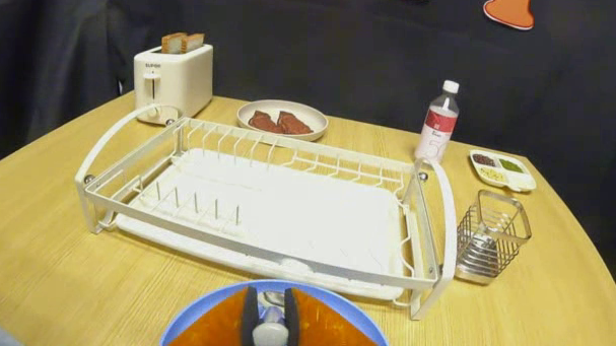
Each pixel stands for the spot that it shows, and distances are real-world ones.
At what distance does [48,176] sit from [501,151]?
0.996m

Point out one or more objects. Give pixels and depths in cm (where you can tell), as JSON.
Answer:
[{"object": "dish rack", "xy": [260, 203], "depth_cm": 42.6}, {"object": "toaster", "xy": [174, 79], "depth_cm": 54.6}, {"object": "wooden table", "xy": [65, 274], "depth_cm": 27.0}, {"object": "water bottle", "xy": [437, 123]}]

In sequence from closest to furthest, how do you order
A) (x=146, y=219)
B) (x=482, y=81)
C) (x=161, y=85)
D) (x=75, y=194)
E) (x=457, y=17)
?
(x=146, y=219)
(x=75, y=194)
(x=161, y=85)
(x=457, y=17)
(x=482, y=81)

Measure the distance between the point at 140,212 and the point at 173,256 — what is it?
7.2 centimetres

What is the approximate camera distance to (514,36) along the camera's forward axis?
68.6 cm

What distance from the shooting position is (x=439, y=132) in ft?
1.943

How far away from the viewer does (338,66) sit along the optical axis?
823mm

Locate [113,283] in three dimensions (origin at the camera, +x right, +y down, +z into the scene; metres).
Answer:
(-0.195, 0.135, 0.281)

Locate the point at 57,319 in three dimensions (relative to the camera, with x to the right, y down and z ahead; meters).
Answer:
(-0.231, 0.167, 0.219)

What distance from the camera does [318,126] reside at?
2.327ft

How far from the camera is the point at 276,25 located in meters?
0.792

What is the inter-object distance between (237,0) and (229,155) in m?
0.561

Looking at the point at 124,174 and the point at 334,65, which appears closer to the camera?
the point at 124,174

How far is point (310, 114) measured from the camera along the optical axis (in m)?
0.742

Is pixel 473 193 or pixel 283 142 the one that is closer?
pixel 283 142

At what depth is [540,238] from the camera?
451mm

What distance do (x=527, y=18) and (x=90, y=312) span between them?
1.092 metres

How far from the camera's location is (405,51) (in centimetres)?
77.1
